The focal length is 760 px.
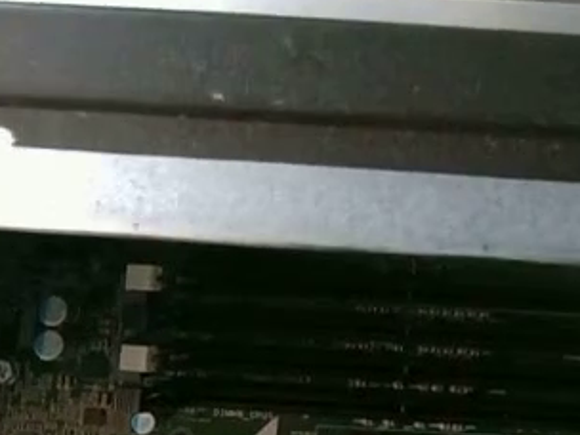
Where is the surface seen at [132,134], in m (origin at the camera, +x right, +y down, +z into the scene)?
(-0.013, -0.007, 0.064)

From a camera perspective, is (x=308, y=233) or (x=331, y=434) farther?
(x=331, y=434)

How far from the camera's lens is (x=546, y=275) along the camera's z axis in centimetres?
19.9

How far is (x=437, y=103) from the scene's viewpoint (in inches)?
2.33

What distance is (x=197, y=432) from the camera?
0.211 metres

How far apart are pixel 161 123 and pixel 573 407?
0.552ft

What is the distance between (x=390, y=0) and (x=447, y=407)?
0.127 m

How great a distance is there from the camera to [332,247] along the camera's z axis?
0.061 meters

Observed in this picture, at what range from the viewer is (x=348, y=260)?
206mm

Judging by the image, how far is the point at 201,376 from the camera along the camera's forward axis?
0.210 m

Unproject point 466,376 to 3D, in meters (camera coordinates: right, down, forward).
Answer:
(0.048, 0.043, 0.201)

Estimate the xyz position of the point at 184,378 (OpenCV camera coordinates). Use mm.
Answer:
(-27, 43, 209)

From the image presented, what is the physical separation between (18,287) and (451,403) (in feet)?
0.403

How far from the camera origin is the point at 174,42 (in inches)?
2.44

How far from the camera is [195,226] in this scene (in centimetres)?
6.2

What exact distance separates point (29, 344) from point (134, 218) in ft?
0.559

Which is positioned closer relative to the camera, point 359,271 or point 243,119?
point 243,119

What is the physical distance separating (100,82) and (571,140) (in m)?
0.038

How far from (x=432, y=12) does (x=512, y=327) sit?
102 millimetres

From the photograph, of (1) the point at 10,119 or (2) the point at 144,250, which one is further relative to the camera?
(2) the point at 144,250

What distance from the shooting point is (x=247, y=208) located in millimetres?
62
